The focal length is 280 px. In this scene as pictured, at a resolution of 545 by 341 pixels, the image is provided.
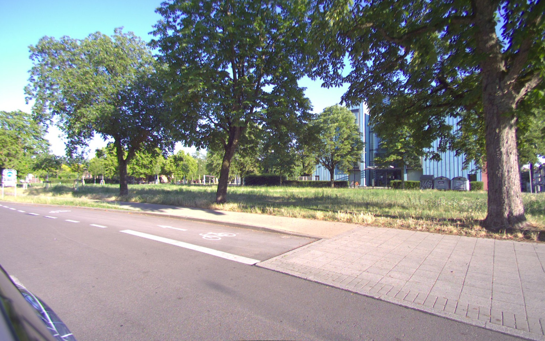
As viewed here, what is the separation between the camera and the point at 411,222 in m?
7.53

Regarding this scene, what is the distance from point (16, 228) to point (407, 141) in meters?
30.2

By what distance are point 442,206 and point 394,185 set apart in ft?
93.3

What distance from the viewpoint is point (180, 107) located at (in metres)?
12.7

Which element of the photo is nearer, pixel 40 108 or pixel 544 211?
pixel 544 211

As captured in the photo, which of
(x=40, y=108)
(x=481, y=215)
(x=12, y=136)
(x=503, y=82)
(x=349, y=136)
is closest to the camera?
(x=503, y=82)

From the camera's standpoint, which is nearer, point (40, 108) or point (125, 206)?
point (125, 206)

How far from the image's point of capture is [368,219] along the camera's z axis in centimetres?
814

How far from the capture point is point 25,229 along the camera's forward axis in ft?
27.6

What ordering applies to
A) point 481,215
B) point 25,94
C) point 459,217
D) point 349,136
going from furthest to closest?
point 349,136 > point 25,94 > point 481,215 > point 459,217

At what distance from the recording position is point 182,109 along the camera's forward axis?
42.5 ft

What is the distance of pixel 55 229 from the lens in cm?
847

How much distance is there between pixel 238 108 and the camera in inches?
432

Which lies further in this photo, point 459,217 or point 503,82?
point 459,217

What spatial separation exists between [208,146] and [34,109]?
1024cm

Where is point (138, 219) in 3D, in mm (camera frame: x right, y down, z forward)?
(-4580, 1716, 9967)

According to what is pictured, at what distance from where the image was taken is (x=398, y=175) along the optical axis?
5388cm

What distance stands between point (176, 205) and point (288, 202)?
5.70 metres

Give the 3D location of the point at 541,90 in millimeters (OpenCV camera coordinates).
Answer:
(5970, -1680, 6179)

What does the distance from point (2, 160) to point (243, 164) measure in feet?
121

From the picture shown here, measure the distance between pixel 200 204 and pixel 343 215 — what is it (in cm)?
686

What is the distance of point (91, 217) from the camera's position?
11.0 m

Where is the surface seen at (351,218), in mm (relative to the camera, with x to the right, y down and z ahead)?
(2498, 1432, 8470)
